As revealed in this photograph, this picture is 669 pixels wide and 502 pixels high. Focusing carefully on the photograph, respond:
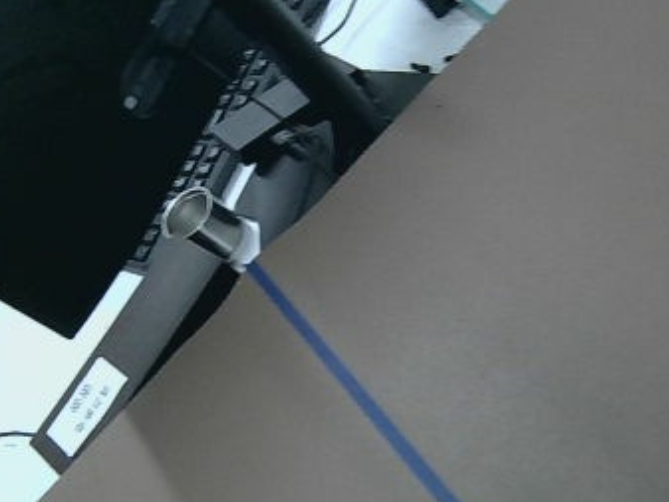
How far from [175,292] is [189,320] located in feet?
0.107

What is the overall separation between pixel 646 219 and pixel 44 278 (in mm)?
430

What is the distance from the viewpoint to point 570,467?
1.584 ft

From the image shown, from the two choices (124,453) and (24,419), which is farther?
(24,419)

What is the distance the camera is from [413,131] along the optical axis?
0.673m

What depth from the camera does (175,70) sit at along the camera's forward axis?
2.417ft

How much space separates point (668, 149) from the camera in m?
0.548

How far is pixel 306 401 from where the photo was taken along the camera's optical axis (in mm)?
605

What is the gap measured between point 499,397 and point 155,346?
349mm

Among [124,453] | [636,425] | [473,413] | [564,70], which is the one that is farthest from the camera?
[124,453]

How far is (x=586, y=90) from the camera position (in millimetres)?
604

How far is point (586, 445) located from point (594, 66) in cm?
26.1

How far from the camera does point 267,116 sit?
0.823 meters

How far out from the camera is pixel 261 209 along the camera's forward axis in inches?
32.44

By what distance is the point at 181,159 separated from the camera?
2.498ft

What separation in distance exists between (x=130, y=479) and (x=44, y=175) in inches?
8.96

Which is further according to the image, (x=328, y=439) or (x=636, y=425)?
(x=328, y=439)

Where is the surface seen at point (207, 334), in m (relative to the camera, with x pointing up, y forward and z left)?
(-0.063, 0.690, 0.095)

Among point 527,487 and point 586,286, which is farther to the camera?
point 586,286

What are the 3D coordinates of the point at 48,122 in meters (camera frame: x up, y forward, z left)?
(0.091, 0.665, 0.202)

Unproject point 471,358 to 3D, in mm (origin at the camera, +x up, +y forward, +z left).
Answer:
(-65, 552, -83)

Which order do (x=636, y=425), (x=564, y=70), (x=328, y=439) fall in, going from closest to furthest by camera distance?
(x=636, y=425) → (x=328, y=439) → (x=564, y=70)

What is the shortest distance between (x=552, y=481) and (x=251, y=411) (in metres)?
0.227
